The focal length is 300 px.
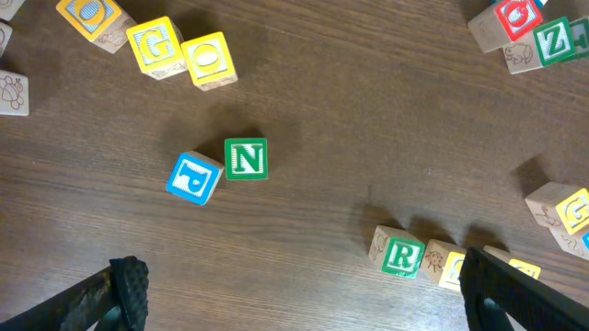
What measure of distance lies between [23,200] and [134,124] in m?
0.11

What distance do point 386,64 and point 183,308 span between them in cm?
27.0

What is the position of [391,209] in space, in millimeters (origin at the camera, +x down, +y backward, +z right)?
(38, -264, 86)

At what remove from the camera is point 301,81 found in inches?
9.64

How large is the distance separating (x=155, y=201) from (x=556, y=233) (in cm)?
35.9

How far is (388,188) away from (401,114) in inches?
2.54

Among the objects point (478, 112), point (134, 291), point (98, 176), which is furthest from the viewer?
point (478, 112)

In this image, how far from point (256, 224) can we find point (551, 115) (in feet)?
0.93

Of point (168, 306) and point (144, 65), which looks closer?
point (144, 65)

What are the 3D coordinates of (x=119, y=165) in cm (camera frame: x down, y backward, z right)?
(0.0, -23.8, -14.1)

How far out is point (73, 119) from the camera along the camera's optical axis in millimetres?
231

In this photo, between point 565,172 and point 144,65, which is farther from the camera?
point 565,172

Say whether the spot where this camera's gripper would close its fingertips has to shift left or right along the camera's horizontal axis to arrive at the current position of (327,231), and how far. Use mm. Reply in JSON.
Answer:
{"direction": "right", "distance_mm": 29}

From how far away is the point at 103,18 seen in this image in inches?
7.76

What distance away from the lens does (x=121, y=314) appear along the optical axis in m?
0.08

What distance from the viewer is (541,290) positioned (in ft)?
0.21

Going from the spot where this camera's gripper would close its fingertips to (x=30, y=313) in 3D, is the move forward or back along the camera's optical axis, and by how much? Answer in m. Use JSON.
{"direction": "back", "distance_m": 0.034}

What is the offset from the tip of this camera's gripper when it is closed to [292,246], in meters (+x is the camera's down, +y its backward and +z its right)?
(0.036, -0.164, -0.001)

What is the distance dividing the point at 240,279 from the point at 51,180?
0.563 ft

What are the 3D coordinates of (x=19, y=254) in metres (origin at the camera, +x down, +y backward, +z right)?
(0.071, -0.237, -0.220)

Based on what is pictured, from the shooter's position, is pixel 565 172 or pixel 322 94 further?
pixel 565 172

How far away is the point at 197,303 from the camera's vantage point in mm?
256

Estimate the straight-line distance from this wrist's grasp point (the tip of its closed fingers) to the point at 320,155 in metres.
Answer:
0.17

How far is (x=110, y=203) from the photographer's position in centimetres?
24.0

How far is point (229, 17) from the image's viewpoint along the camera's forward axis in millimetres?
234

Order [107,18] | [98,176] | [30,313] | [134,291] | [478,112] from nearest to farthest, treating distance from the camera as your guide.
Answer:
1. [30,313]
2. [134,291]
3. [107,18]
4. [98,176]
5. [478,112]

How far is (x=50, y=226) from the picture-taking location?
23.8 cm
